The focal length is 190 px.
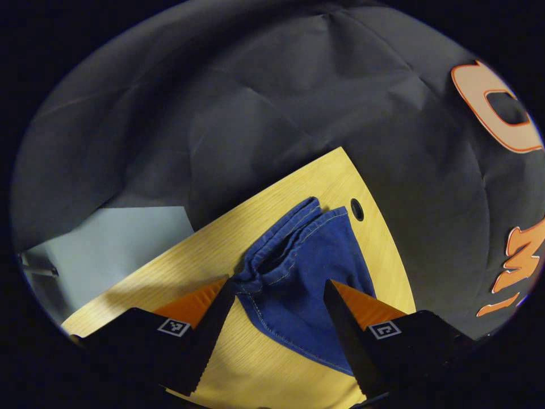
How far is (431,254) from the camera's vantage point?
40.8 centimetres

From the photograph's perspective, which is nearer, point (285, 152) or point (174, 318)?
point (174, 318)

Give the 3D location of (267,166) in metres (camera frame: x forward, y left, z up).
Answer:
(0.577, 0.018, 0.139)

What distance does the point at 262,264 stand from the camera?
0.190m

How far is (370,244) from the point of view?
0.385 m

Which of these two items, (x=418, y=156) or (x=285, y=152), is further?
(x=285, y=152)

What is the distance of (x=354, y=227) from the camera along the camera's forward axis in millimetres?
368

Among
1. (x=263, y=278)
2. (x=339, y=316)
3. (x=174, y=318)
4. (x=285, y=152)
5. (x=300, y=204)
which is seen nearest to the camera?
(x=174, y=318)

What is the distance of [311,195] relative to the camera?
31.3cm

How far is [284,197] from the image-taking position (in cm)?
27.2

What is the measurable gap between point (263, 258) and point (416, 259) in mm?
596

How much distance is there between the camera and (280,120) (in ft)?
1.498

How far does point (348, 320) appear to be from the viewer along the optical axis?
0.269 ft

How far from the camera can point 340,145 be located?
45.9 cm

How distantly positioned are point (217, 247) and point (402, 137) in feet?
1.573

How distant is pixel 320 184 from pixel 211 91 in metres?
0.403

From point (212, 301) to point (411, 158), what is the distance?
0.514 metres

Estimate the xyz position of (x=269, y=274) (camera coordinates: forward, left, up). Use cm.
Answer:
(18.1, 0.3, -8.4)

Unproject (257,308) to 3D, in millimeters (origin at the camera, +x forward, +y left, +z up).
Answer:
(159, 17, -121)

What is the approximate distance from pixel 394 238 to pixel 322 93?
542mm

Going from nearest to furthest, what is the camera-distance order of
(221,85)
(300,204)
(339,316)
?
1. (339,316)
2. (300,204)
3. (221,85)

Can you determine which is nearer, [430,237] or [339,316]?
[339,316]

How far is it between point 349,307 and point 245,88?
1.758 ft
